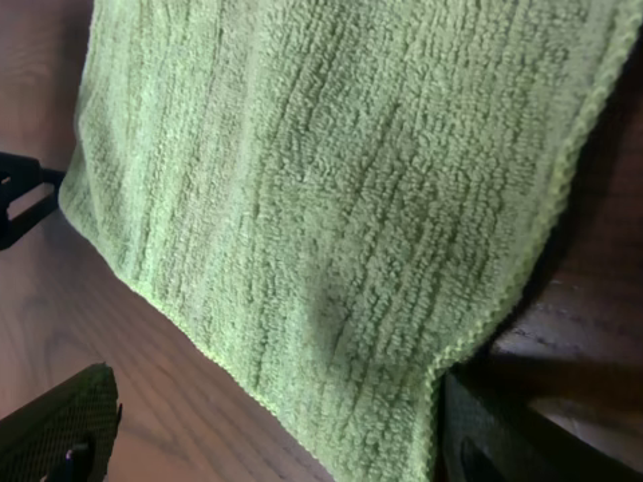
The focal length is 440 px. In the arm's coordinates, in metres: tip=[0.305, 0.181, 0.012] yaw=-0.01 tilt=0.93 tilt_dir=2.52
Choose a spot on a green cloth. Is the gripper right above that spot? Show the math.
Green cloth: at (316, 182)
Where the gripper would land: (334, 381)
Gap right in the image ≈ -0.008 m
Gap up in the image ≈ 0.051 m
Image right, in the arm's axes = (cos(yaw), sin(yaw)) = (cos(-0.01), sin(-0.01)) = (1.000, -0.010)
Image up, in the arm's axes = (-sin(yaw), cos(yaw)) = (0.010, 1.000)
Move = gap right × image right + gap up × image up = -0.008 × (1.000, -0.010) + 0.051 × (0.010, 1.000) = (-0.007, 0.051) m
Goal = tip + move = (0.305, 0.181) + (-0.007, 0.051) = (0.298, 0.232) m
Length of the move = √((-0.007)² + 0.051²) = 0.051 m
Lined up (within 0.02 m)? 0.051 ≥ 0.02, so no
